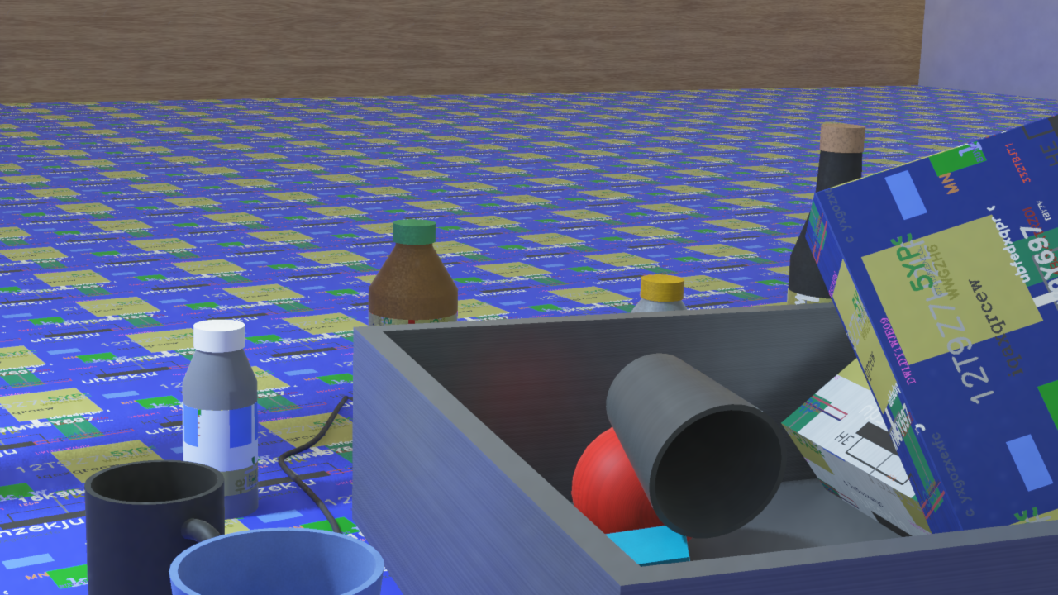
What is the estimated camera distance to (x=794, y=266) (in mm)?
1055

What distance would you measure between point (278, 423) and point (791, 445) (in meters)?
0.37

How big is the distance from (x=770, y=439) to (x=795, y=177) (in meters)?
1.91

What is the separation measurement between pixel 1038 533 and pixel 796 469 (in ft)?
1.36

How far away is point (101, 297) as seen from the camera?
1499 millimetres

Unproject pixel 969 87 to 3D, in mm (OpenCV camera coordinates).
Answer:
(1406, -672, 4840)

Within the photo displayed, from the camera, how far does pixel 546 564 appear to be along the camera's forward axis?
23.53 inches

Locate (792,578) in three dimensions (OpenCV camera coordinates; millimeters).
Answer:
(96, 102, 552)

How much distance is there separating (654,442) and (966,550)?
0.17 metres

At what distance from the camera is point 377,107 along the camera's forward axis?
3640 mm

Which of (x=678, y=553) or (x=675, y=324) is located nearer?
(x=678, y=553)

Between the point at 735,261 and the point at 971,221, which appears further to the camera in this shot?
the point at 735,261

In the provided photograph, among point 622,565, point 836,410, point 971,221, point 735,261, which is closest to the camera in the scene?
point 622,565

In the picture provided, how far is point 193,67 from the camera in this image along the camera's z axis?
144.16 inches

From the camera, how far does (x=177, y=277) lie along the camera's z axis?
160.8 centimetres

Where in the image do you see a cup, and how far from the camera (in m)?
[705,455], 0.770 m

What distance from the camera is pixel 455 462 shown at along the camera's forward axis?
0.71 m

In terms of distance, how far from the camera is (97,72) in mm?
3539
